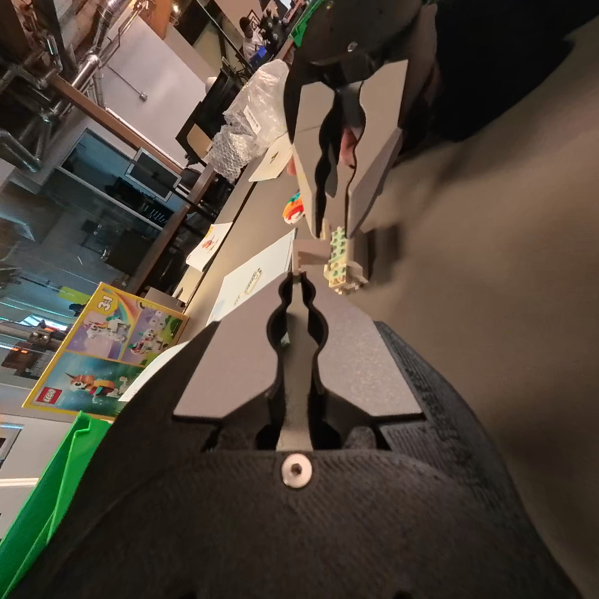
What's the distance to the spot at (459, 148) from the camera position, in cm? Roughly 19 centimetres.
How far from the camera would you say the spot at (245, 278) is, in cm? 36 centimetres, roughly.
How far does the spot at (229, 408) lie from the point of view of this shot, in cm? 7 centimetres or so.
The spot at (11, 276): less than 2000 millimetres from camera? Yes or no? No
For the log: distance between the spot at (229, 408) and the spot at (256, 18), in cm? That's roughly 741 centimetres.
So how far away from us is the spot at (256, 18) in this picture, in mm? It's about 4924 millimetres away.
